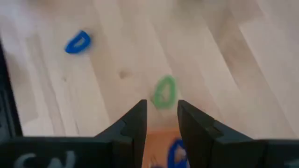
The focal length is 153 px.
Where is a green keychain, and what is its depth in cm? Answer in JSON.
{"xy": [164, 91], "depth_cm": 27.7}
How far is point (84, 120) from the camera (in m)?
0.294
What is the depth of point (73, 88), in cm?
30.3
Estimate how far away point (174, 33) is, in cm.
28.5
